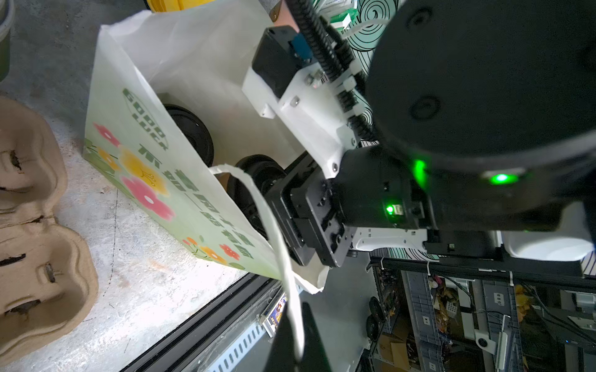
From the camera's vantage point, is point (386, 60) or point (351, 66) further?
point (351, 66)

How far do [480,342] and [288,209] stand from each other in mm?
906

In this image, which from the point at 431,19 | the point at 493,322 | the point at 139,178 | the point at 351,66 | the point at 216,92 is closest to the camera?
the point at 431,19

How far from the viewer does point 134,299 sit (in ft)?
0.96

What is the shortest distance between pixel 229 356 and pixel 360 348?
551 millimetres

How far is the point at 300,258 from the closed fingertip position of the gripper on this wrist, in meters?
0.06

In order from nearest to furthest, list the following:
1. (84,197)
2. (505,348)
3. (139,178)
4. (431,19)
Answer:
(431,19)
(139,178)
(84,197)
(505,348)

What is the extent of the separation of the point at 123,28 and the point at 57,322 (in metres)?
0.27

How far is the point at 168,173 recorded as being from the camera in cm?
15.4

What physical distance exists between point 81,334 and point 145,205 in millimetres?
160

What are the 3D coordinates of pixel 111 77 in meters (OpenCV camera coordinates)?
(-0.093, -0.054, 0.107)

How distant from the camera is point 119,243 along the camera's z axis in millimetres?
286

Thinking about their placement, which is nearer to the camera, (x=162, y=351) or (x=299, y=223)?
(x=299, y=223)

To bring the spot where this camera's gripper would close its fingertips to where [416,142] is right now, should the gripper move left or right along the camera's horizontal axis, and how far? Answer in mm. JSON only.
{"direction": "right", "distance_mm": 34}

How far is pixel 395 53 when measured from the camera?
0.07 metres

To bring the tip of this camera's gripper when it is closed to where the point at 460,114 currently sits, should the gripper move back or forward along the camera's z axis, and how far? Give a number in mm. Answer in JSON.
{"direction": "back", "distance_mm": 41}

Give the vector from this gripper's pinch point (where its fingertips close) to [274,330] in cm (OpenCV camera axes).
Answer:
(-3.9, 22.3, 34.5)

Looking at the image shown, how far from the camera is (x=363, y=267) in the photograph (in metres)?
0.82

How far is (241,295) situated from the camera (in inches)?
16.37

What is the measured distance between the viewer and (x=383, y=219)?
0.436 ft

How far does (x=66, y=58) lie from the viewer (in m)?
0.27

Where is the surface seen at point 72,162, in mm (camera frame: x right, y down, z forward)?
(-277, -34, 261)

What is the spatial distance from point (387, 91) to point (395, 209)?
0.257 feet

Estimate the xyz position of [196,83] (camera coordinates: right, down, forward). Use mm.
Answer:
(-107, -111, 229)

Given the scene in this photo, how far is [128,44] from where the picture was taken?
0.366 feet

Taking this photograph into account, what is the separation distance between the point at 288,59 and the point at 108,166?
231mm

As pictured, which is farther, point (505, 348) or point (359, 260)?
point (359, 260)
